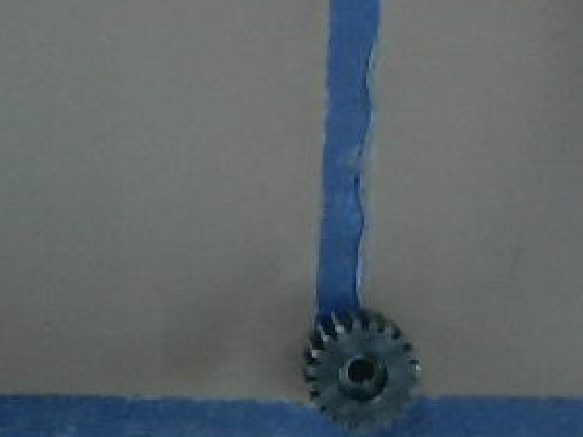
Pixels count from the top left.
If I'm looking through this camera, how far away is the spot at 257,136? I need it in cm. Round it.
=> ~19 centimetres
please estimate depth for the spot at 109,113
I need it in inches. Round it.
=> ~7 inches
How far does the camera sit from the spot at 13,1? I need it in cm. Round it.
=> ~18 centimetres
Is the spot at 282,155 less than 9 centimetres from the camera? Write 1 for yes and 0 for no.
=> 0
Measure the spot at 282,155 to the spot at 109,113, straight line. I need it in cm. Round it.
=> ~3 centimetres
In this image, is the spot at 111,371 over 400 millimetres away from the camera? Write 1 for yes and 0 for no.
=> 0
